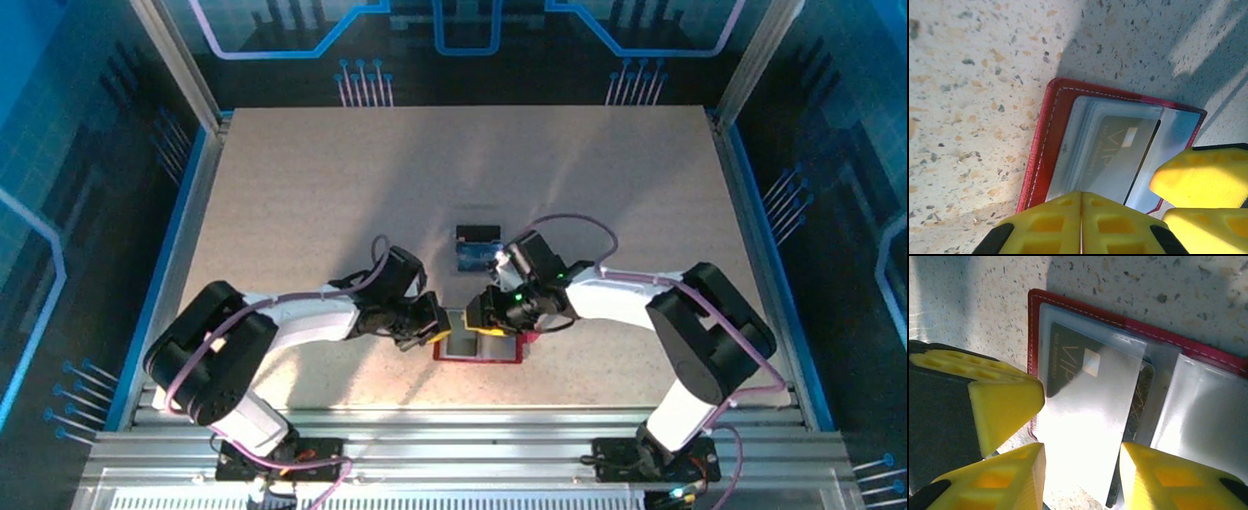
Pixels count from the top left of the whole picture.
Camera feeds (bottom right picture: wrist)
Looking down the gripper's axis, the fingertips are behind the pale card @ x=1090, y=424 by 1.0 inches.
